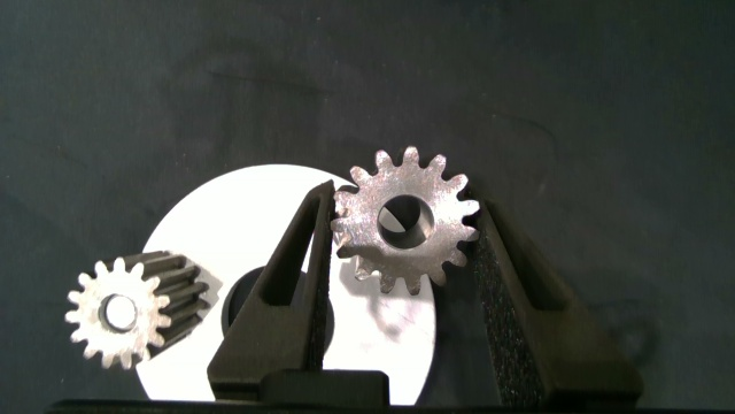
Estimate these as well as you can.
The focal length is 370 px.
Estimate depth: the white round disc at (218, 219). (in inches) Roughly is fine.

The white round disc at (218, 219) sits about 6 in away.

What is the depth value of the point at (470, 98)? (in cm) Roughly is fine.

17 cm.

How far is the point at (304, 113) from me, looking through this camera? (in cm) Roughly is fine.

I'd estimate 17 cm.

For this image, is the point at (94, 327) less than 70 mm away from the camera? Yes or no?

no

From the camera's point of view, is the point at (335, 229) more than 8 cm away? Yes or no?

yes

